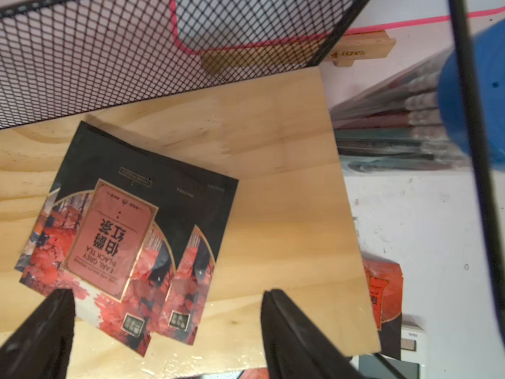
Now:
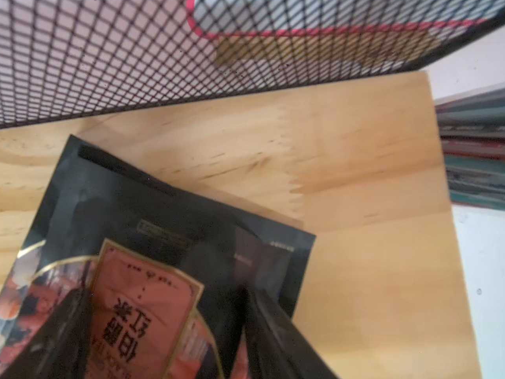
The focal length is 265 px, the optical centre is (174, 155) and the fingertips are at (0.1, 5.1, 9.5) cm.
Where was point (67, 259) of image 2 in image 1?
[74, 193]
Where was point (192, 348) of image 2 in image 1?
[152, 243]
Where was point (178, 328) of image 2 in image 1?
[143, 232]
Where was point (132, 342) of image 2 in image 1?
[114, 244]
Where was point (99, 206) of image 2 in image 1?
[96, 161]
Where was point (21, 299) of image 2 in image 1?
[45, 219]
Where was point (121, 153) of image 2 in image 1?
[112, 132]
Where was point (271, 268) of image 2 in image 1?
[206, 200]
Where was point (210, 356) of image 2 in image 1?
[164, 249]
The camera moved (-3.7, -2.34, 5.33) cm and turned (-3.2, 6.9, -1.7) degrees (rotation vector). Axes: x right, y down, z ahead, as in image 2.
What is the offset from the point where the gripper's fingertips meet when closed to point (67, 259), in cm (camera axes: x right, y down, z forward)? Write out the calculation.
Match in image 1: (74, 193)
Lens distortion: small
Without the rotation = (74, 193) rotated by (3.2, -6.9, 1.7) degrees = (35, 176)
Parallax in y = 176 - 259 = -83 px
Pixels from centre = 176 - 155 = 21 px
Depth = (focal length * move down - pixels from centre * move ahead) / parallax = (265 * (-2.34) - 21 * 5.33) / (-83) = (-620.1 - 111.93) / (-83) = -732.03 / (-83) = 8.8 cm
Right of the camera: about -3.5 cm
Down from the camera: about 3.2 cm
From the fingertips = (right, down, depth) - fingertips = (-3.5, 3.2, 8.8) - (0.1, 5.1, 9.5) = (-3.6, -1.9, -0.7) cm
Is that point where the fingertips would close? no
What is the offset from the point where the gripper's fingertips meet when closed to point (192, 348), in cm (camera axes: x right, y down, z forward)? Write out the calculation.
Match in image 1: (152, 243)
Lens distortion: small
Without the rotation = (152, 243) rotated by (3.2, -6.9, 1.7) degrees = (118, 227)
Parallax in y = 227 - 348 = -121 px
Pixels from centre = 227 - 155 = 72 px
Depth = (focal length * move down - pixels from centre * move ahead) / parallax = (265 * (-2.34) - 72 * 5.33) / (-121) = (-620.1 - 383.76) / (-121) = -1003.86 / (-121) = 8.3 cm
Right of the camera: about 0.6 cm
Down from the camera: about 5.6 cm
From the fingertips = (right, down, depth) - fingertips = (0.6, 5.6, 8.3) - (0.1, 5.1, 9.5) = (0.5, 0.5, -1.2) cm
Is that point where the fingertips would close? yes
